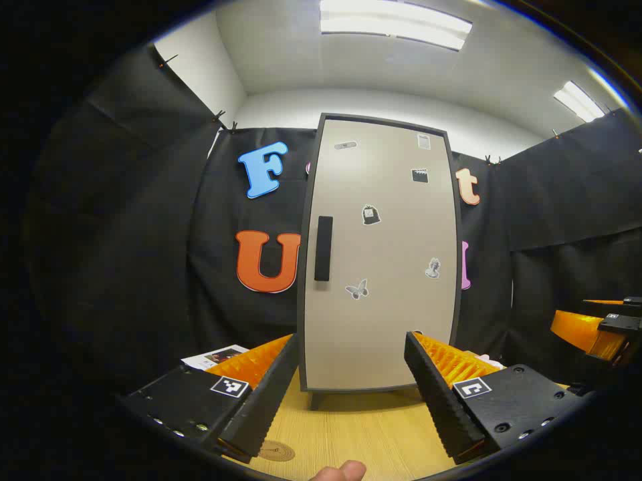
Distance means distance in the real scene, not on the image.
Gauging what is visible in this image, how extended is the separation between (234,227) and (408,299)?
31.21 inches

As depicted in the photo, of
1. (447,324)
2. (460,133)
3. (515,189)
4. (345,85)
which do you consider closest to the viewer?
(447,324)

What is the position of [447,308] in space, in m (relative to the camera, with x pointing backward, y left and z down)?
(-0.411, -0.289, 0.185)

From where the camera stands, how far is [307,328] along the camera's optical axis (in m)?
0.422

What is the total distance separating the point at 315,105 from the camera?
1476 millimetres

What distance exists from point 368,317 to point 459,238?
30.4 cm

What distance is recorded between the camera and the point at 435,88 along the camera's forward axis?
1224 mm

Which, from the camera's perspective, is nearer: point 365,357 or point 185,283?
point 365,357

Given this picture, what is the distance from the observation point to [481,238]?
916mm

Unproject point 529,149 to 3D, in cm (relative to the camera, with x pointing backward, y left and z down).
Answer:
(-68.4, -117.7, -63.3)

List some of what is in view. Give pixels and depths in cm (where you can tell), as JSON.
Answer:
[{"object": "cabinet", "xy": [380, 257], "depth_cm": 44.2}, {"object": "round coaster", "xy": [275, 451]}, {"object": "wooden table", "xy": [361, 427]}]

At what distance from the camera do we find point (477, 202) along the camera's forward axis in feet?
3.205

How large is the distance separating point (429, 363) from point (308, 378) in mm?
433

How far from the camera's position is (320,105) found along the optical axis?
1473 millimetres

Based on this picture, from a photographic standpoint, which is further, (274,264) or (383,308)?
(274,264)

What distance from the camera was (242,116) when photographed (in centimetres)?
148.2

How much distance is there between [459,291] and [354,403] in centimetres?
49.3

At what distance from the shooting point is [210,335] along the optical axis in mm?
816
